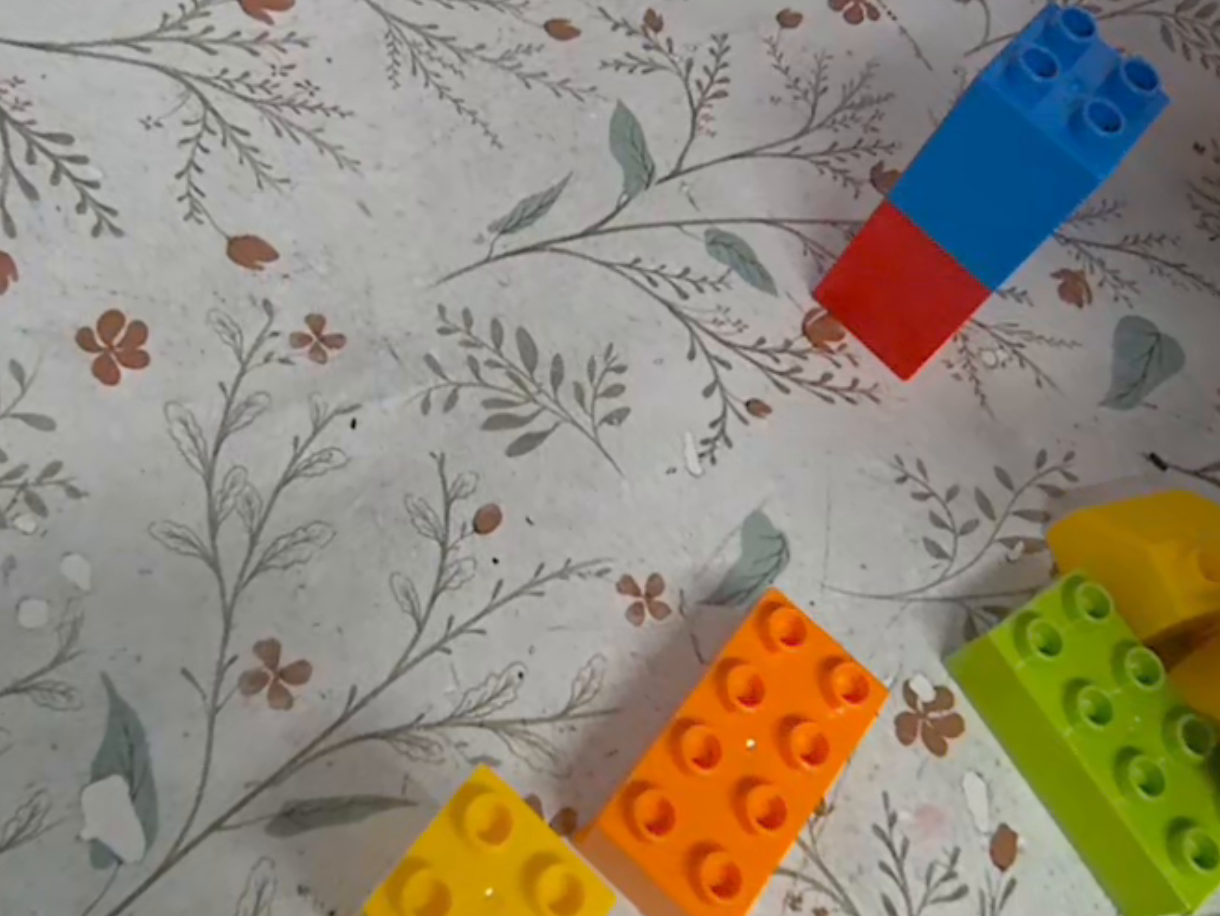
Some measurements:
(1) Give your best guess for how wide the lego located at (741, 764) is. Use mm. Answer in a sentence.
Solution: Side to side, the width of the lego located at (741, 764) is about 32 millimeters.
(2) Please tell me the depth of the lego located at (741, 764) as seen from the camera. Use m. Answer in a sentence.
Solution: The lego located at (741, 764) is at a depth of 0.242 meters.
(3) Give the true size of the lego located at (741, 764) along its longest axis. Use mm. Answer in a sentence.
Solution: Physically, the lego located at (741, 764) is about 64 millimeters in length.
